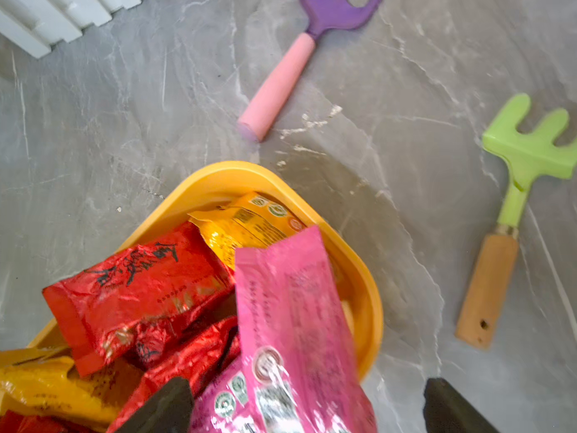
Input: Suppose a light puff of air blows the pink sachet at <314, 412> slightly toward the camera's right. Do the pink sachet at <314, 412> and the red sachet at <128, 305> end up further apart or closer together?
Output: further apart
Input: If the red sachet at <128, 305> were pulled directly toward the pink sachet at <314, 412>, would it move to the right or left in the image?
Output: right
